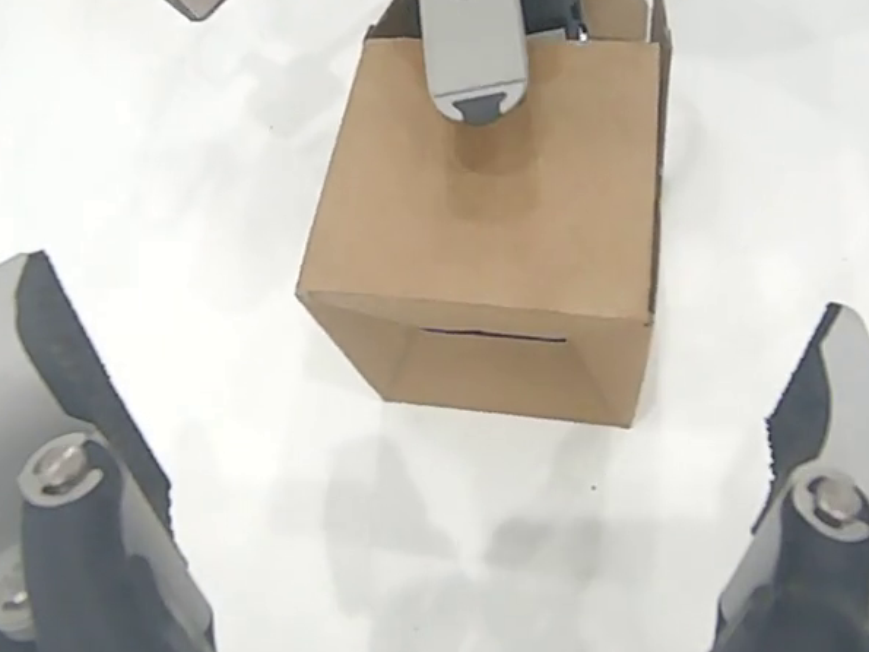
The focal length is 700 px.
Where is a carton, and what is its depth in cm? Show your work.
Pixel: (506, 198)
Edge pixels: (326, 175), (660, 207)
Apparent span = √((660 - 326)² + (207 - 175)²) = 336 px
Actual span ≈ 8.4 cm
Depth = focal length × actual span / apparent span = 700 × 8.4 / 336 = 17.5 cm
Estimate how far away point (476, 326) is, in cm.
17.0
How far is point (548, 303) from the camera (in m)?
0.158
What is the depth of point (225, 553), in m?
0.216
